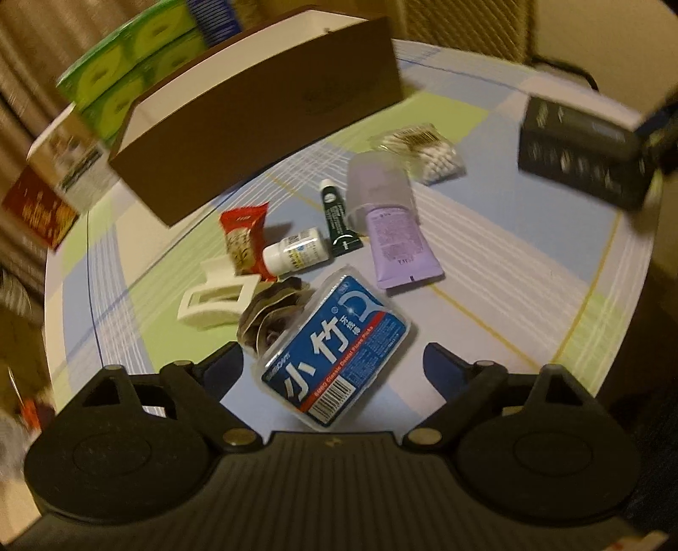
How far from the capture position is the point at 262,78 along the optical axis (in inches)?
10.31

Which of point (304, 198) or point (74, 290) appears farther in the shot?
point (74, 290)

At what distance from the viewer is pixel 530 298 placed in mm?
180

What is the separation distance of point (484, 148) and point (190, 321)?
305 mm

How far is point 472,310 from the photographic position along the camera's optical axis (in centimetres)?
19.0

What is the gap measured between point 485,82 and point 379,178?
0.836 feet

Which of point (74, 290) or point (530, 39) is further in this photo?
point (530, 39)

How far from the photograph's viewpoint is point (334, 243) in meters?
0.249

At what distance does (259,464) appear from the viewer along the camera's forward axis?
0.052m

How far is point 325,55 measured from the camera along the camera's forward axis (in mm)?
266

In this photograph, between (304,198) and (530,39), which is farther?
(530,39)

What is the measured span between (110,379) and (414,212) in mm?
213

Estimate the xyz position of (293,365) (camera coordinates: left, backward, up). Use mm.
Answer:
(21, -156, -48)

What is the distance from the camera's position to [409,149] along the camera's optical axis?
0.256m

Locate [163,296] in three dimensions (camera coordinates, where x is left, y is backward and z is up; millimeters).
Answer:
(172, -288, -26)

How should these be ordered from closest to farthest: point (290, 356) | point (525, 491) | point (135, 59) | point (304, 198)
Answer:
point (525, 491) → point (290, 356) → point (304, 198) → point (135, 59)

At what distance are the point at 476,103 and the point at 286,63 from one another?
0.714 feet

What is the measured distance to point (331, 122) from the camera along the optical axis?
0.332m

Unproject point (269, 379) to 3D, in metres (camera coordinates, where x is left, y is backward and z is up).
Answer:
(0.032, -0.153, -0.055)

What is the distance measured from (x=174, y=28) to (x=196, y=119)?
337mm

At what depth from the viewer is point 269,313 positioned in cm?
19.0

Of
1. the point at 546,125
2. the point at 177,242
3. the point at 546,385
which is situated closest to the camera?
the point at 546,385

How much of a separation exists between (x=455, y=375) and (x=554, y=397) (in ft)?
0.133
